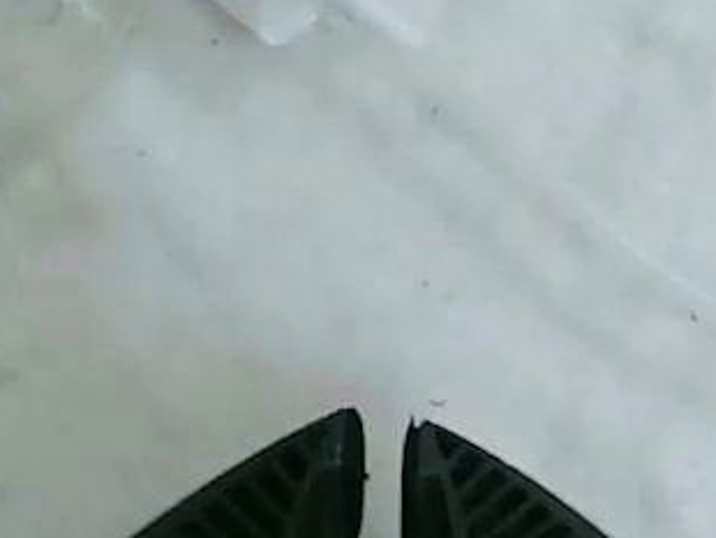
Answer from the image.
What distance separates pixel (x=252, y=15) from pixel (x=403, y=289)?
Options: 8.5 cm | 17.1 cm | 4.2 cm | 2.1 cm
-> 4.2 cm
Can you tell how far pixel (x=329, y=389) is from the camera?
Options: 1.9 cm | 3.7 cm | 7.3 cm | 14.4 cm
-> 14.4 cm
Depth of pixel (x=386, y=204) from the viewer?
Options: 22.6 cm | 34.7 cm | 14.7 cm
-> 14.7 cm
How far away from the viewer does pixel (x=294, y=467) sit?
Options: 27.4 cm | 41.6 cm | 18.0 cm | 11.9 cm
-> 11.9 cm
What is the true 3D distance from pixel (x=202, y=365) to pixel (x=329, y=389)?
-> 1.8 cm
